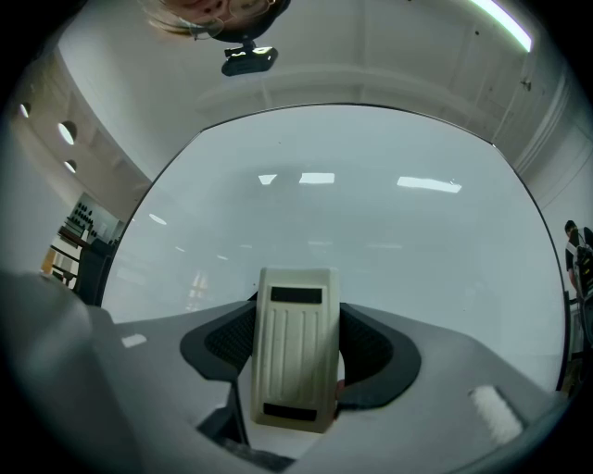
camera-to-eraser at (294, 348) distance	7.6 cm
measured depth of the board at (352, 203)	15.3 cm
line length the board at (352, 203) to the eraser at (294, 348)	15.0 cm
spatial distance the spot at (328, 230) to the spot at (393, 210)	8.1 cm
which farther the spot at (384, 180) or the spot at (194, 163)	The spot at (194, 163)
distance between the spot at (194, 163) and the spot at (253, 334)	40.5 cm
